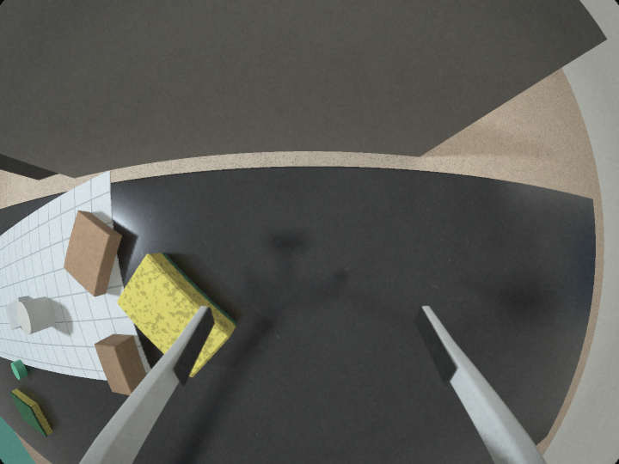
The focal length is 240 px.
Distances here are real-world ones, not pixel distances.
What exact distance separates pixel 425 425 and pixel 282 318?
23.2 cm

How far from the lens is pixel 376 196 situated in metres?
0.202

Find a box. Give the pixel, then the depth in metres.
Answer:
(91, 253), 0.156 metres

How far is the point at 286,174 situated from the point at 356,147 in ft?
2.982

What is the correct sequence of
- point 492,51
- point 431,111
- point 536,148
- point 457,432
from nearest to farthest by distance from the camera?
point 457,432 < point 492,51 < point 431,111 < point 536,148

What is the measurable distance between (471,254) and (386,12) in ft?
1.428

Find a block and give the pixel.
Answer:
[120, 363]

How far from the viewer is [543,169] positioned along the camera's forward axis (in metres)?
1.232

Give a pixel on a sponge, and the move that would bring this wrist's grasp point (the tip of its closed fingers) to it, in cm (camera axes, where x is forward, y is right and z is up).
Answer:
(170, 306), offset (4.1, -10.8, -1.2)

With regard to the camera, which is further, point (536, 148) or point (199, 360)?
point (536, 148)

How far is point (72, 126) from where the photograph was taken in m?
0.473

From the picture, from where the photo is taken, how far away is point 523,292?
21.8 centimetres

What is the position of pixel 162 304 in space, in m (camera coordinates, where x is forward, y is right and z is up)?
(0.154, -0.113, -0.056)

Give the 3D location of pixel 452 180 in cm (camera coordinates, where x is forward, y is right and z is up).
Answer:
(21.1, 14.7, 5.3)

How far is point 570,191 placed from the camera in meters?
1.281

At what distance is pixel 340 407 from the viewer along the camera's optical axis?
0.192 m

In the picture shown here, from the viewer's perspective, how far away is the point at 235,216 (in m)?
0.191

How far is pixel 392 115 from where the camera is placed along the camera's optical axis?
706 mm

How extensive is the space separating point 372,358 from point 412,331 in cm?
4.6

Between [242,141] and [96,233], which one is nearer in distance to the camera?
[96,233]
